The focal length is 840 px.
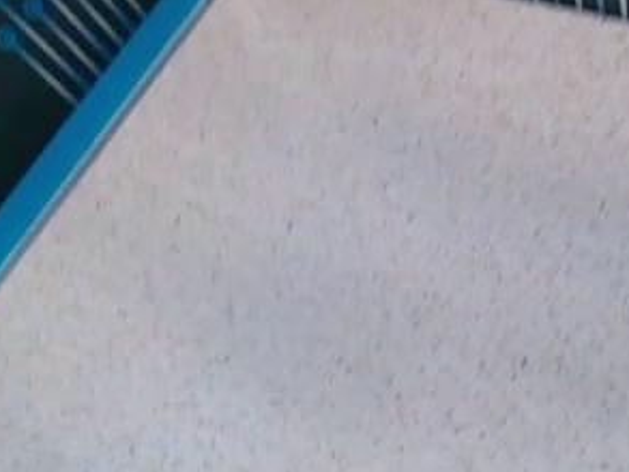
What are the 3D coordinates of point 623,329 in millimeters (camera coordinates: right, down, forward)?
(188, 57, 497)

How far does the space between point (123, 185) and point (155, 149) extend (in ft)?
0.136

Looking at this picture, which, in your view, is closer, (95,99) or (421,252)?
(421,252)

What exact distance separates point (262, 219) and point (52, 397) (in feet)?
0.680

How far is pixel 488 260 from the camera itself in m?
0.557

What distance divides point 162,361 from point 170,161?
0.182 m

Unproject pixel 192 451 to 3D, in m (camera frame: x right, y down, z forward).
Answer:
(-0.082, 0.147, 0.579)

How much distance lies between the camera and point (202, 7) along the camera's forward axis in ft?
2.715

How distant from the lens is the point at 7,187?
0.798 meters

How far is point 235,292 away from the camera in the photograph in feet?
2.063

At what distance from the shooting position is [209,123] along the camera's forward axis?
727 millimetres

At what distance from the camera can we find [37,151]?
81.0 centimetres

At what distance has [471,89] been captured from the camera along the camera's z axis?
0.633 meters

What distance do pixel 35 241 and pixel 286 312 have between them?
26.4cm

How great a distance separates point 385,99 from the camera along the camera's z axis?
662 millimetres

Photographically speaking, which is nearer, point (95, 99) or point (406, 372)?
point (406, 372)

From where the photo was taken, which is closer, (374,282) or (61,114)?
(374,282)
